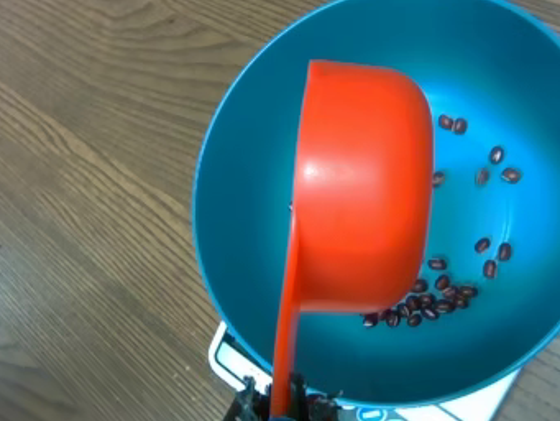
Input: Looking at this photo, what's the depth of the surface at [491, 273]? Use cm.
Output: Somewhere near 23.5cm.
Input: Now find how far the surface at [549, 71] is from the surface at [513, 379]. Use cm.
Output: I'd say 13.9cm.
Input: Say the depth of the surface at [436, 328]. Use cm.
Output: It's roughly 24.2cm from the lens.
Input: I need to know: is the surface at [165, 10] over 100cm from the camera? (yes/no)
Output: No.
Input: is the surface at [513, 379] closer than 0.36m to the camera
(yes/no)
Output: Yes.
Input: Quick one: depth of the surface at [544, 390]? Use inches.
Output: Looks like 10.0in.
